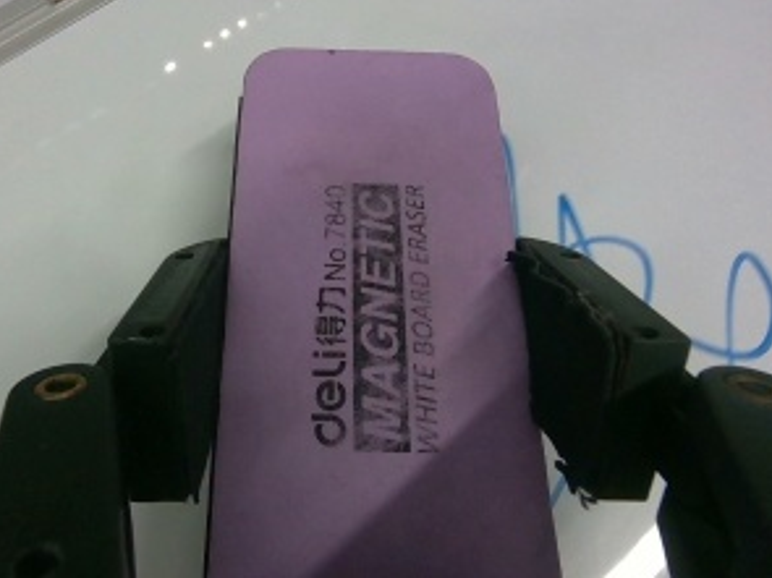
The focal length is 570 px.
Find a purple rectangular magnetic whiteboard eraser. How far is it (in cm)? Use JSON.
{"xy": [380, 479], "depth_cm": 7.7}
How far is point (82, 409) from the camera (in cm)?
6.0
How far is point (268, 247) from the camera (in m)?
0.09
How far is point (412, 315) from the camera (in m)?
0.09
